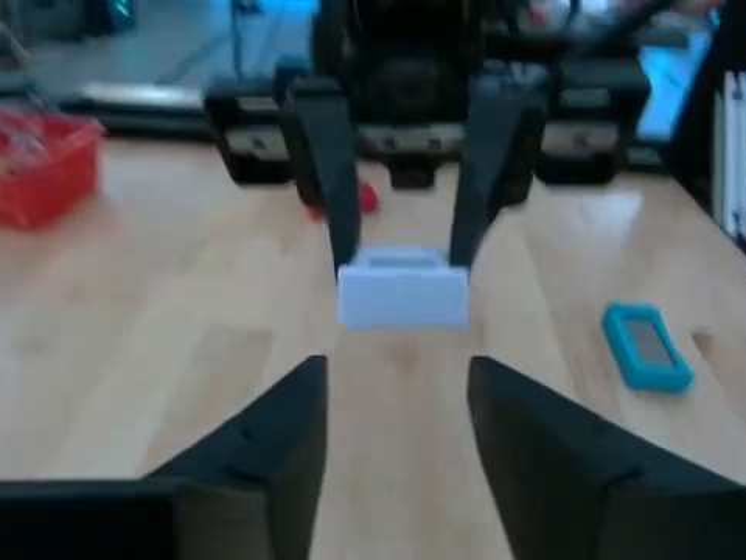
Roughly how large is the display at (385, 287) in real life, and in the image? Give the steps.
Physical size ≈ 3.4 cm
Endpoints: (338, 287), (468, 287)
Apparent size = 468 - 338 = 130 px
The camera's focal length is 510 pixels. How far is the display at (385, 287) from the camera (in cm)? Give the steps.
Distance from the camera = focal length * physical size / apparent size = 510 * 3.4 / 130 = 13.3 cm
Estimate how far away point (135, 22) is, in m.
4.377
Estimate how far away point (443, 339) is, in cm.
33.0
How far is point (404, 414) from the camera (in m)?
0.282
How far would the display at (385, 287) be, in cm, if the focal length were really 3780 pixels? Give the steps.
Distance from the camera = focal length * physical size / apparent size = 3780 * 3.4 / 130 = 98.9 cm
